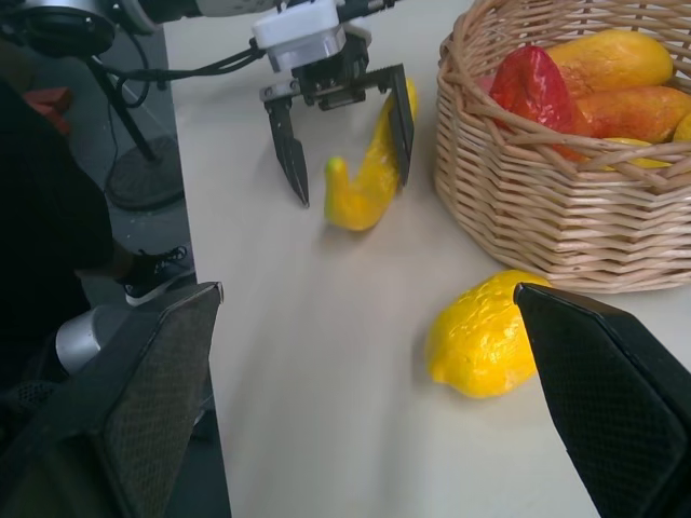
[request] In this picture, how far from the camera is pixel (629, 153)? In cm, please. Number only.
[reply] 17.1
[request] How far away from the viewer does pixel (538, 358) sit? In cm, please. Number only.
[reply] 9.4
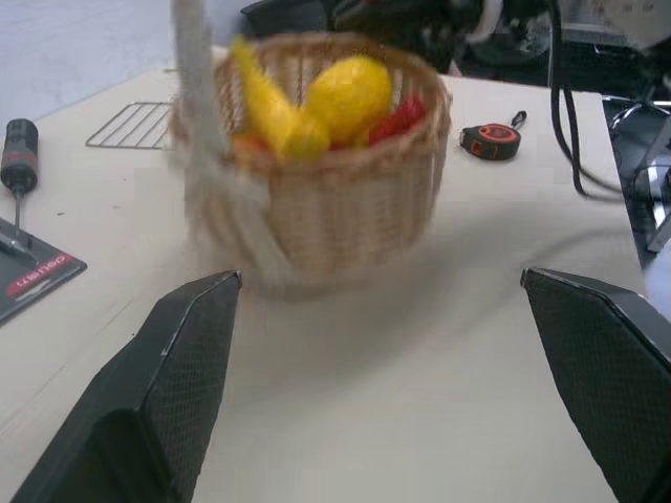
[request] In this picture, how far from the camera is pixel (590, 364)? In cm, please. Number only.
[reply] 7.6
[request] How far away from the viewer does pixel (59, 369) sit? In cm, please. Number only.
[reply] 28.9
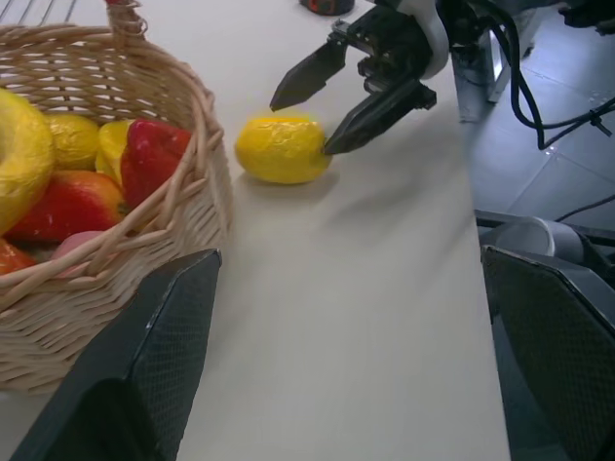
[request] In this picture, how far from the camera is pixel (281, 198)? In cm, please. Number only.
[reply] 29.8
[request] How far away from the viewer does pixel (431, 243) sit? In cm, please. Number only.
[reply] 28.0
